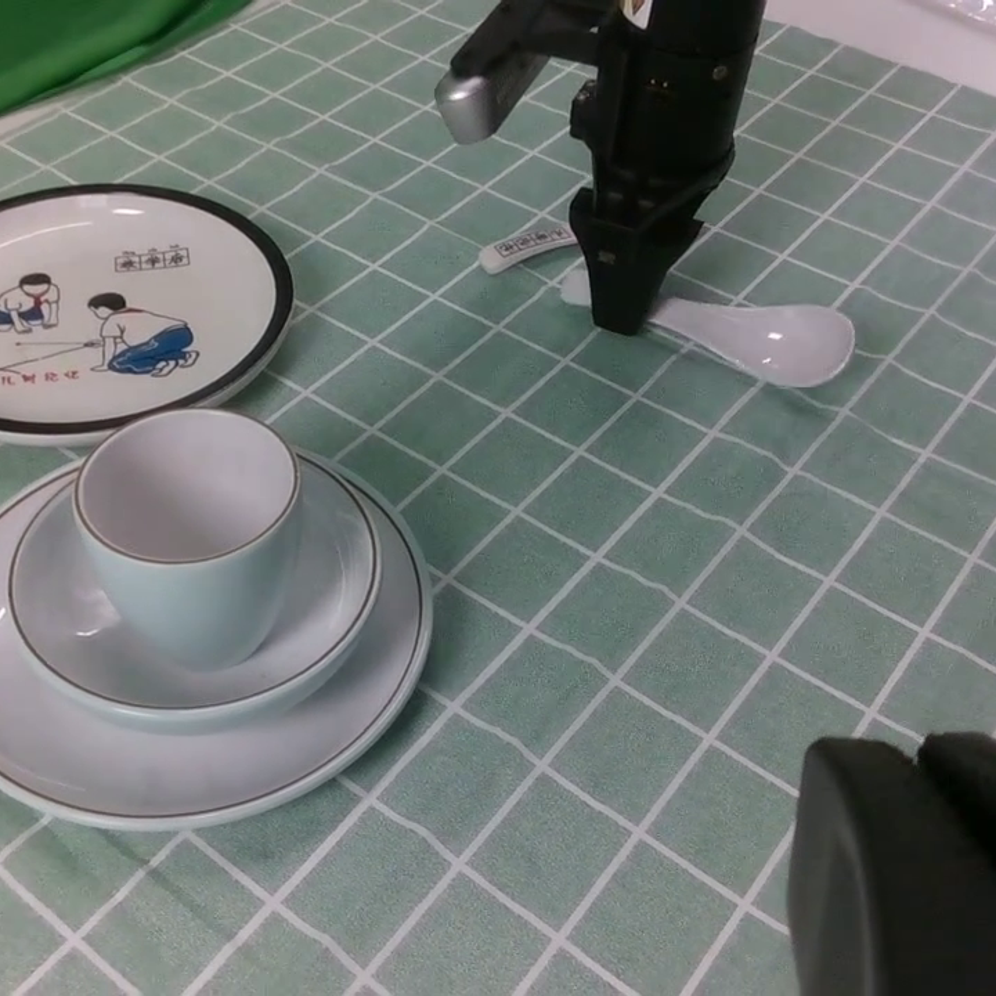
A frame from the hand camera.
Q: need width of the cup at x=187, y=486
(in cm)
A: 6.8
